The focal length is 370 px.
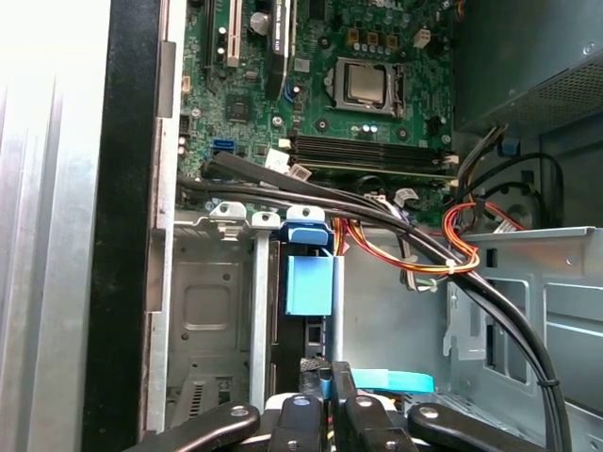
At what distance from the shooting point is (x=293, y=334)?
16.6 centimetres

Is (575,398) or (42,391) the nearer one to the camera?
(575,398)

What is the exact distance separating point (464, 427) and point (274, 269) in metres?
0.097

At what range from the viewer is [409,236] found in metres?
0.263

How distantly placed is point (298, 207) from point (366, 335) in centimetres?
20.6

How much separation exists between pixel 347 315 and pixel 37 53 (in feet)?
1.100

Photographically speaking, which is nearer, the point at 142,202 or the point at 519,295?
the point at 142,202

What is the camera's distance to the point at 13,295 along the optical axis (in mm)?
278

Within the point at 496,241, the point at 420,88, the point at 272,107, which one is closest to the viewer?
the point at 496,241

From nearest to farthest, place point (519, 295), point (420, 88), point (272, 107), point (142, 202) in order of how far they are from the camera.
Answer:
point (142, 202) < point (519, 295) < point (272, 107) < point (420, 88)

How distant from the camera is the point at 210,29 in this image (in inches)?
11.69

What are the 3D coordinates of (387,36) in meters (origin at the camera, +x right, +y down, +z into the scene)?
(0.078, -0.177, 0.335)

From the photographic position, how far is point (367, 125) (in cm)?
32.4

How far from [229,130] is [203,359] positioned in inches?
7.35

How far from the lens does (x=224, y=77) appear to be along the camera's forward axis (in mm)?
303

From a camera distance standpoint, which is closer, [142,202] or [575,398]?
[142,202]

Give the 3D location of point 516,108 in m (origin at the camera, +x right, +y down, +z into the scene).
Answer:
(0.175, -0.100, 0.300)

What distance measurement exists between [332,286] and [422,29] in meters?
0.281

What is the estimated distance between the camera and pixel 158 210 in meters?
0.144

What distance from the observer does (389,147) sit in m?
0.325

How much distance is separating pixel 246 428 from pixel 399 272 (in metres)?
0.268

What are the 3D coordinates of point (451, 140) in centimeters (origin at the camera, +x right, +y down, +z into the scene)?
(13.9, -8.4, 34.5)

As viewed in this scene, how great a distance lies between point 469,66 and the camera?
13.14 inches
